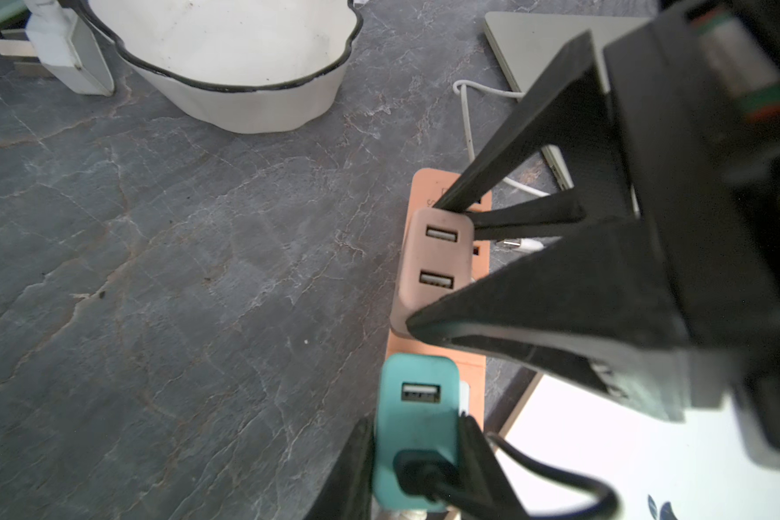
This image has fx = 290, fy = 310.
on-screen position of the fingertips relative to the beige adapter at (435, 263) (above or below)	below
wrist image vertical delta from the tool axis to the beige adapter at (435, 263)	40mm up
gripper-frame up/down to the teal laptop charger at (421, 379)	15mm up
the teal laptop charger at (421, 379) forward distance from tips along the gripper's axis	5mm
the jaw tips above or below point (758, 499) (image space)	above
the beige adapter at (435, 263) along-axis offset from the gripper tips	33mm
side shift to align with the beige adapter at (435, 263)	8mm right
